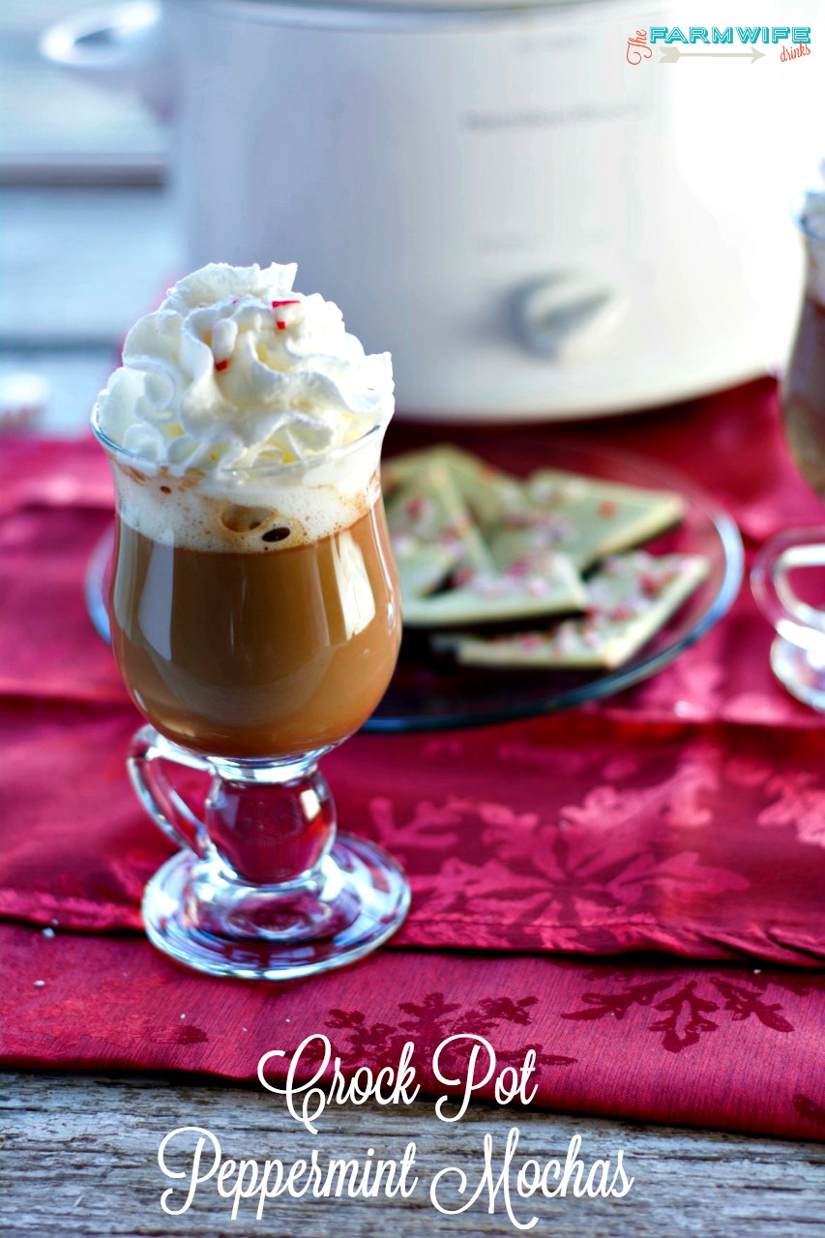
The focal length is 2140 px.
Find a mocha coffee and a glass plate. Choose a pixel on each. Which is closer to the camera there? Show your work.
Mocha coffee: pixel (255, 631), depth ≈ 55.6 cm
Glass plate: pixel (537, 690), depth ≈ 68.5 cm
Compare the depths: 55.6 < 68.5
Closer: mocha coffee
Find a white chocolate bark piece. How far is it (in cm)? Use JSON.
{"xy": [604, 620], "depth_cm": 71.7}
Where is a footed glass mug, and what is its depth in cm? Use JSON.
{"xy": [255, 701], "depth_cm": 56.1}
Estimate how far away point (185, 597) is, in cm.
55.8
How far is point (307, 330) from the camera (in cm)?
54.5
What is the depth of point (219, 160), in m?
0.80
